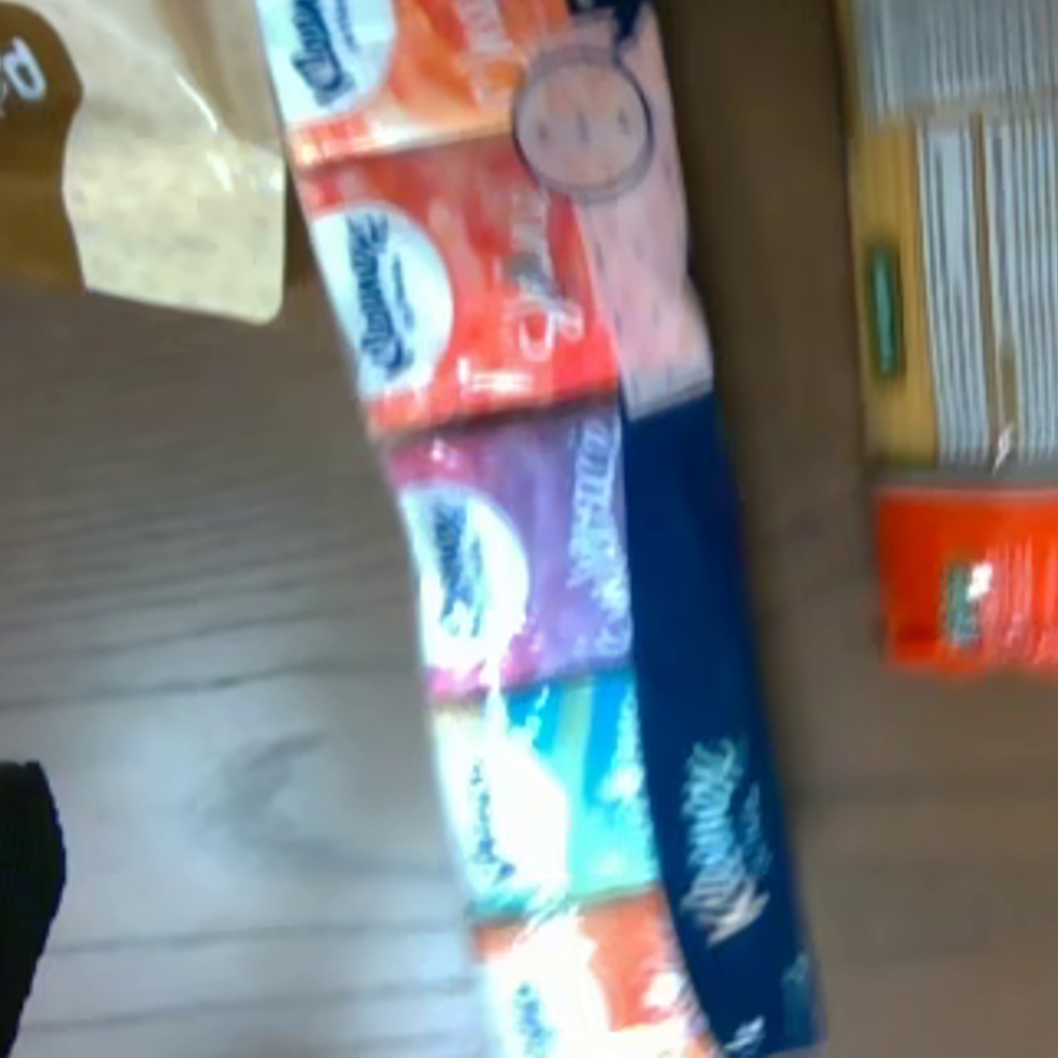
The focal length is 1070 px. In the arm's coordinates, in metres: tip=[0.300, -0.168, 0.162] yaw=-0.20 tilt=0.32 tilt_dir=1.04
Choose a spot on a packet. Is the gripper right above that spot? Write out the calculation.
Packet: at (1030, 8)
Where the gripper would land: (548, 566)
Offset right in the image ≈ 0.101 m
Offset up in the image ≈ 0.112 m
Image right, in the arm's axes = (cos(yaw), sin(yaw)) = (cos(-0.20), sin(-0.20)) = (0.980, -0.199)
Image up, in the arm's axes = (-sin(yaw), cos(yaw)) = (0.199, 0.980)
Move = offset right * image right + offset up * image up = 0.101 * (0.980, -0.199) + 0.112 * (0.199, 0.980) = (0.121, 0.090) m
Goal = tip + move = (0.300, -0.168) + (0.121, 0.090) = (0.421, -0.078) m
Distance to move = sqrt(0.121^2 + 0.090^2) = 0.151 m
Lined up (within 0.02 m)? 0.151 >= 0.02, so no
